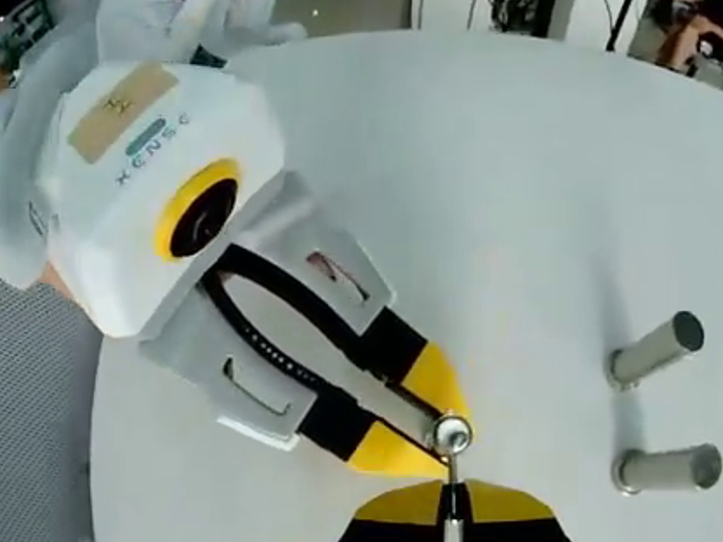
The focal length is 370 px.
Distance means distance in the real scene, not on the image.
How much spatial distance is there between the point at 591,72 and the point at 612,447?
0.39 m

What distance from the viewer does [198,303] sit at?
0.12 meters

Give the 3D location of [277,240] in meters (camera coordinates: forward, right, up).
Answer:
(0.128, -0.030, 0.011)

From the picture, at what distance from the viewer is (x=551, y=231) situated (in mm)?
209

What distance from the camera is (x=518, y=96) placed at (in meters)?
0.28

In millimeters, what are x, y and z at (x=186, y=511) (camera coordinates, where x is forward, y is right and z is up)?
(156, -106, -126)

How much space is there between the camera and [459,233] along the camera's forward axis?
0.22 m

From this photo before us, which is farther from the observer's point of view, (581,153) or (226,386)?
(581,153)

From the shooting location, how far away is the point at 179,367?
0.11 meters

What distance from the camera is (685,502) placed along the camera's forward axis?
11.1 centimetres

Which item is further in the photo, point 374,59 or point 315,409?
point 374,59

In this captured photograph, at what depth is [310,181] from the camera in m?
0.26

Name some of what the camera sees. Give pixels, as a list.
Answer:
- thin cotter pin (452,471)

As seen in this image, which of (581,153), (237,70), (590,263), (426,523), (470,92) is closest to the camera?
(426,523)

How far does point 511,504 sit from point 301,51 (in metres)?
0.45

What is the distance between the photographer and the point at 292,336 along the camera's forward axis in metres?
0.20

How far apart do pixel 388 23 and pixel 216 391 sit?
2452 millimetres

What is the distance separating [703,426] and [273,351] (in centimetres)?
23.6
